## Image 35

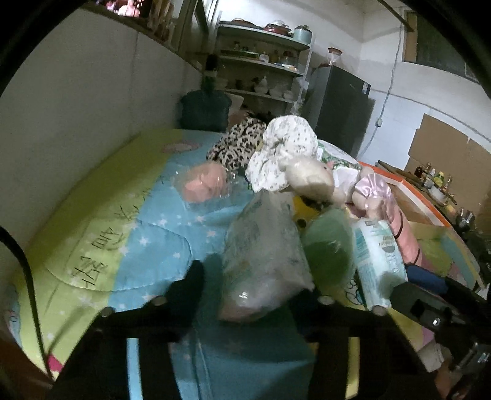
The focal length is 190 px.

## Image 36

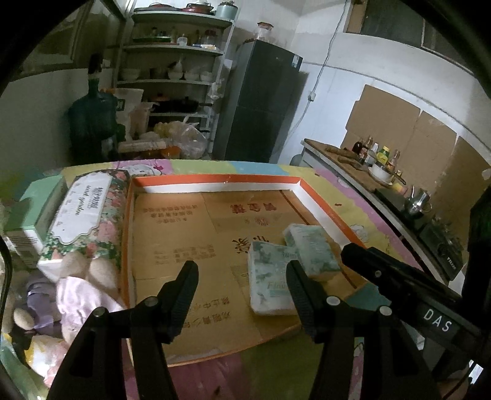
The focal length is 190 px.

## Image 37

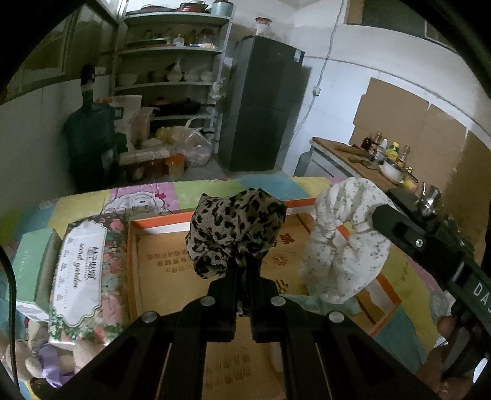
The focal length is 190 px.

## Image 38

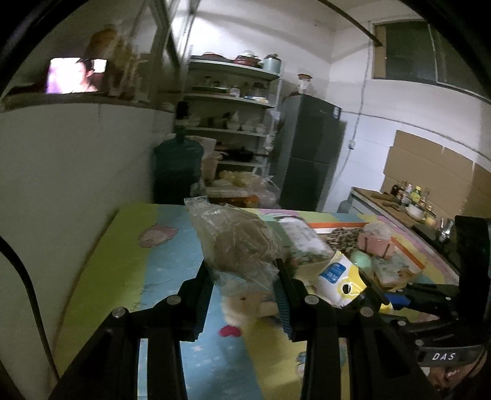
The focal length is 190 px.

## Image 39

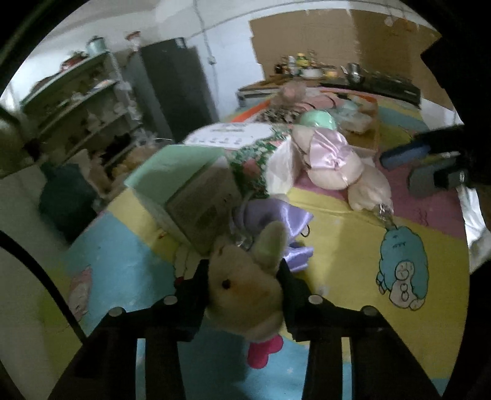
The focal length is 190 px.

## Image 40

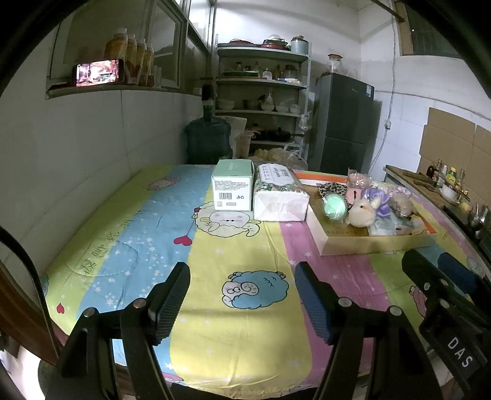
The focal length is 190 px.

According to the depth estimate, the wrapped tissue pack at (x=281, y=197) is 11 in from the camera.
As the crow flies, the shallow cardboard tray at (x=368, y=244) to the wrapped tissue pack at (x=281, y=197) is 6 in.
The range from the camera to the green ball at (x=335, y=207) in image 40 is 11 in.
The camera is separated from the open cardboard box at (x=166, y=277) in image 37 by 7 in.
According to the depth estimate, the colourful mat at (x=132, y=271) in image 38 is 10 in from the camera.
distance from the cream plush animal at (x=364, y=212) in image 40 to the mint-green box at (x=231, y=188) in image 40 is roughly 9 in
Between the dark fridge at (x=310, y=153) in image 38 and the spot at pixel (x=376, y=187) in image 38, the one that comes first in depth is the spot at pixel (x=376, y=187) in image 38.
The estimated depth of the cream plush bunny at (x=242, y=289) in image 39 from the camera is 3 in.
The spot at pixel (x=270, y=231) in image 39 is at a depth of 4 in.
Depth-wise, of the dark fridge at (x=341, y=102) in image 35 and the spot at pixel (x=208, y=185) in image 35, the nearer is the spot at pixel (x=208, y=185) in image 35.
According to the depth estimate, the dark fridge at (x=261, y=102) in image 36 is 64 in from the camera.
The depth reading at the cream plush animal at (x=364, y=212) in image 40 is 10 in.
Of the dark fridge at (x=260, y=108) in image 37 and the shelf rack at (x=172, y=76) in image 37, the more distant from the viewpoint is the dark fridge.
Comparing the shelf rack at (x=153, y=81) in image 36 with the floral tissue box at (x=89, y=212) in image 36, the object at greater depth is the shelf rack.
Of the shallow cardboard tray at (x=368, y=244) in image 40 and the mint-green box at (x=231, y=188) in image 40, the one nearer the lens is the shallow cardboard tray.
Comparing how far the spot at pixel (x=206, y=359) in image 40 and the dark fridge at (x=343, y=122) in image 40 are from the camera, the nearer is the spot at pixel (x=206, y=359) in image 40.
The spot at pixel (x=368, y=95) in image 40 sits 53 in from the camera.
